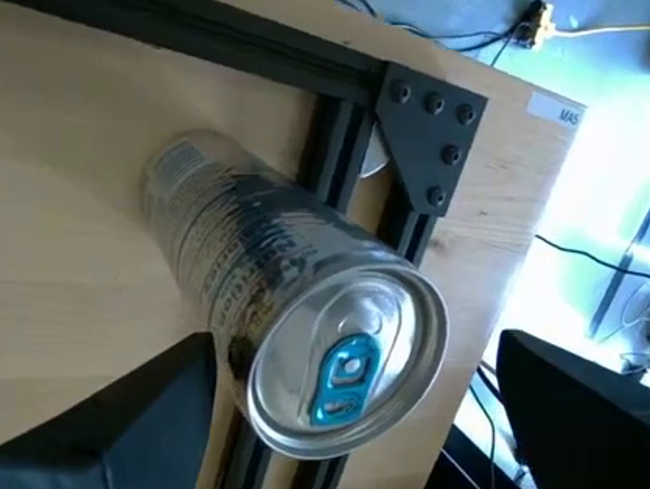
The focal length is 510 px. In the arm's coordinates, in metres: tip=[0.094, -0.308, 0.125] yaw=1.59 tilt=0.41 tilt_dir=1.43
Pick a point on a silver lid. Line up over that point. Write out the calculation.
Silver lid: at (373, 304)
Where the gripper would land: (344, 351)
Offset right in the image ≈ 0.009 m
Offset up in the image ≈ 0.008 m
Image right, in the arm's axes = (cos(yaw), sin(yaw)) = (cos(1.59), sin(1.59)) = (-0.019, 1.000)
Image up, in the arm's axes = (-sin(yaw), cos(yaw)) = (-1.000, -0.019)
Move = offset right * image right + offset up * image up = 0.009 * (-0.019, 1.000) + 0.008 * (-1.000, -0.019) = (-0.008, 0.009) m
Target = tip + move = (0.094, -0.308) + (-0.008, 0.009) = (0.086, -0.299) m
Length of the move = sqrt((-0.008)^2 + 0.009^2) = 0.012 m
Lined up before the move (within 0.02 m)? 0.012 < 0.02, so yes
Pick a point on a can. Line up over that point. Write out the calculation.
Can: at (307, 296)
Where the gripper would land: (344, 351)
Offset right in the image ≈ -0.008 m
Offset up in the image ≈ 0.014 m
Image right, in the arm's axes = (cos(yaw), sin(yaw)) = (cos(1.59), sin(1.59)) = (-0.019, 1.000)
Image up, in the arm's axes = (-sin(yaw), cos(yaw)) = (-1.000, -0.019)
Move = offset right * image right + offset up * image up = -0.008 * (-0.019, 1.000) + 0.014 * (-1.000, -0.019) = (-0.014, -0.008) m
Target = tip + move = (0.094, -0.308) + (-0.014, -0.008) = (0.080, -0.316) m
Length of the move = sqrt((-0.014)^2 + (-0.008)^2) = 0.016 m
Lined up before the move (within 0.02 m)? 0.016 < 0.02, so yes
